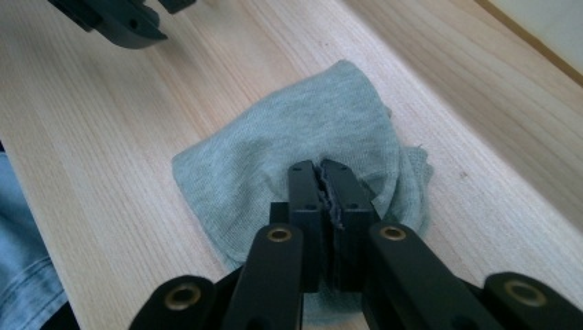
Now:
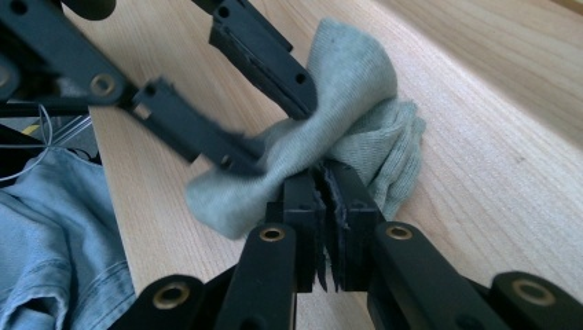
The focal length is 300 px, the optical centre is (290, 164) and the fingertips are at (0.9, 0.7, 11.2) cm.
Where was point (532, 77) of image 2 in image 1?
[477, 95]
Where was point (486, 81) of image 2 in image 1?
[438, 96]
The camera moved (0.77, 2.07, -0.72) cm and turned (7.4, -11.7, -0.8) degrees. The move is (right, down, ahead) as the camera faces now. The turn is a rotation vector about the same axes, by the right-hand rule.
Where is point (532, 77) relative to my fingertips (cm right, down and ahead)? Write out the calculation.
In image 1: (477, 95)
Lens distortion: small
Without the rotation = (477, 95) rotated by (-7.4, 11.7, 0.8) degrees = (571, 130)
Disparity in y = 130 - 77 = 53 px
Pixels from centre = 130 - 164 = -34 px
Depth = (focal length * move down - pixels from centre * move ahead) / disparity = (300 * 2.07 - (-34) * (-0.72)) / 53 = (621 - 24.48) / 53 = 596.52 / 53 = 11.3 cm
Right of the camera = (x - centre x) * depth / focal length = (532 - 290) * 11.3 / 300 = 9.1 cm
Down from the camera = (y - centre y) * depth / focal length = (77 - 164) * 11.3 / 300 = -3.3 cm
Offset = (right, down, depth) - fingertips = (9.1, -3.3, 11.3) - (0.9, 0.7, 11.2) = (8.2, -4.0, 0.1) cm
Between the fingers? no
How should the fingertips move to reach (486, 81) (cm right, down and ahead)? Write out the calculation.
In image 1: (438, 96)
Lens distortion: small
Without the rotation = (438, 96) rotated by (-7.4, 11.7, 0.8) degrees = (520, 132)
Disparity in y = 132 - 81 = 51 px
Pixels from centre = 132 - 164 = -32 px
Depth = (focal length * move down - pixels from centre * move ahead) / disparity = (300 * 2.07 - (-32) * (-0.72)) / 51 = (621 - 23.04) / 51 = 597.96 / 51 = 11.7 cm
Right of the camera = (x - centre x) * depth / focal length = (486 - 290) * 11.7 / 300 = 7.6 cm
Down from the camera = (y - centre y) * depth / focal length = (81 - 164) * 11.7 / 300 = -3.2 cm
Offset = (right, down, depth) - fingertips = (7.6, -3.2, 11.7) - (0.9, 0.7, 11.2) = (6.7, -3.9, 0.5) cm
Between the fingers? no
